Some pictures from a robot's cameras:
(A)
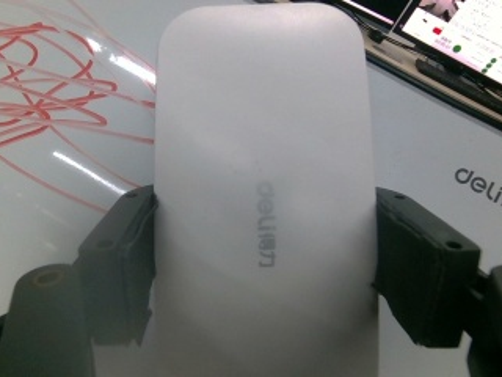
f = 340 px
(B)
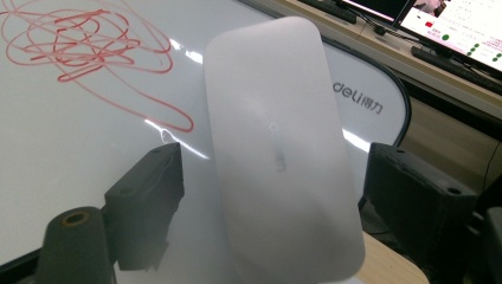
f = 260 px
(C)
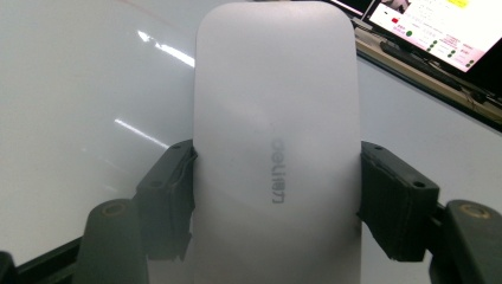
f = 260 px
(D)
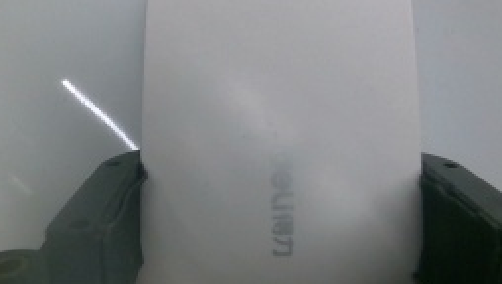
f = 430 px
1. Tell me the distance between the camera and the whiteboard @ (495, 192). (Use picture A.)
Approximately 125 millimetres.
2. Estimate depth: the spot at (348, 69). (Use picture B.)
Approximately 148 millimetres.
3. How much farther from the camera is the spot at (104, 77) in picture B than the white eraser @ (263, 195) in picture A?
83 millimetres.
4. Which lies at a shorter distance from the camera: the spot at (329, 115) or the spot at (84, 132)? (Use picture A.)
The spot at (329, 115).
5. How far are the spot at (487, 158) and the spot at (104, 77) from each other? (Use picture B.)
Approximately 1584 millimetres.
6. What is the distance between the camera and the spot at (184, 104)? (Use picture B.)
Approximately 162 millimetres.
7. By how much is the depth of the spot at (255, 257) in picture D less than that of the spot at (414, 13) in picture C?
1200 millimetres.
